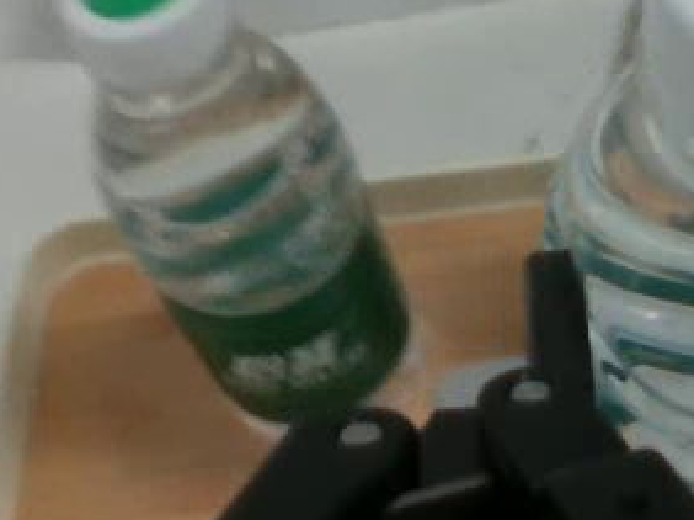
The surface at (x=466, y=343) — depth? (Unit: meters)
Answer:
approximately 0.466 m
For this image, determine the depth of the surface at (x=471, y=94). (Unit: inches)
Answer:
approximately 20.4 in
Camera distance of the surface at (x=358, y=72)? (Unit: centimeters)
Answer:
approximately 53.3 cm
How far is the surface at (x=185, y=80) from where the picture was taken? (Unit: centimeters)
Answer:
approximately 31.9 cm
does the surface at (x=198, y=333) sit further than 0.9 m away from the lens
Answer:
no
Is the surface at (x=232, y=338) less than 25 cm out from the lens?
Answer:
no
